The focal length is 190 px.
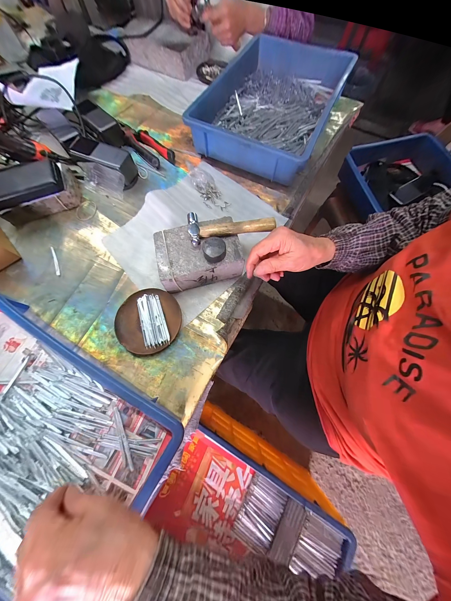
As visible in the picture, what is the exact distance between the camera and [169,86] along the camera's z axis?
1.888 feet

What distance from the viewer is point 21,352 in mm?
336

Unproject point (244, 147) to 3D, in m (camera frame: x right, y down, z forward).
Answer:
(0.041, -0.330, 0.416)

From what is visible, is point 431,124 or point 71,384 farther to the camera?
point 431,124

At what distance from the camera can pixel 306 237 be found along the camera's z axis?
0.894 feet

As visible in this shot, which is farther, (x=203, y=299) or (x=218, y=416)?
(x=218, y=416)

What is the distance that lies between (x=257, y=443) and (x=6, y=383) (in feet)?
2.322

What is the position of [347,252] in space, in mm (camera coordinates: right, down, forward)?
(183, -73, 289)

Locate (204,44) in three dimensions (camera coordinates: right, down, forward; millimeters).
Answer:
(-73, -878, 659)

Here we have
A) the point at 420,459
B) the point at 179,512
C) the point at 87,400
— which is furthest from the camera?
the point at 179,512

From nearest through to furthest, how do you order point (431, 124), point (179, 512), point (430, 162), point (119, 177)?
point (119, 177)
point (179, 512)
point (430, 162)
point (431, 124)

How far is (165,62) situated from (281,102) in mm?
407

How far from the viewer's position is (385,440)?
18.5 cm

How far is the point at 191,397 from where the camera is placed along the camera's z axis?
31.5cm

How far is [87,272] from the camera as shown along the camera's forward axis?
393mm

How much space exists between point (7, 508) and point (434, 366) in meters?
0.519

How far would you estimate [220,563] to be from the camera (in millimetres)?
179

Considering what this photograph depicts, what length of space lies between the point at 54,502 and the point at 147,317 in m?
0.231

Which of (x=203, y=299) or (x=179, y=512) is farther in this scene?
(x=179, y=512)

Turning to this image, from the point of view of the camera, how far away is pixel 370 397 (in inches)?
8.14

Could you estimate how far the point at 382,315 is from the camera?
226 mm

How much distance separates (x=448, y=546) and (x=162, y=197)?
0.572 metres

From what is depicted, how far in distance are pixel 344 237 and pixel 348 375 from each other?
0.194 m
